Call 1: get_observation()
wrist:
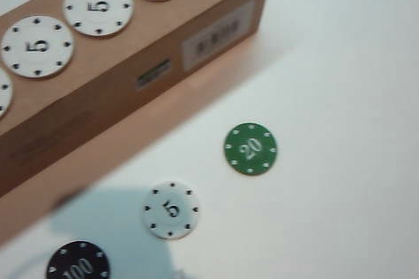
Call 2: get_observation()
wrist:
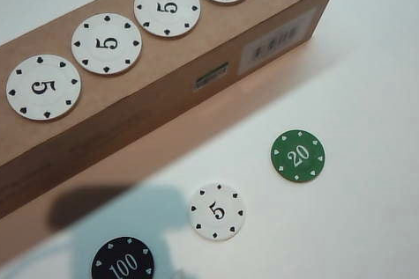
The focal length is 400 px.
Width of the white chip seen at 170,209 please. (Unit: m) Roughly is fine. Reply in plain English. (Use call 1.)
Just about 0.04 metres.

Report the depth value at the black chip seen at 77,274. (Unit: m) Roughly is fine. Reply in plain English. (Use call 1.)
Roughly 0.25 metres.

